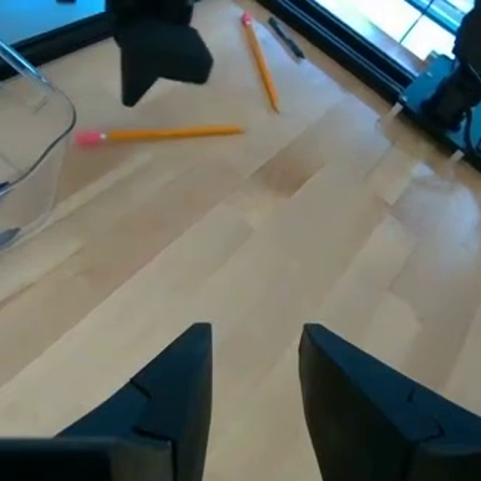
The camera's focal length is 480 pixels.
Which way should the end effector shift to line up with the orange pencil at pixel (170, 133), left or right? Left.
how far do I still have to push forward to be even with the orange pencil at pixel (170, 133)
Answer in centimeters. Approx. 43 cm.
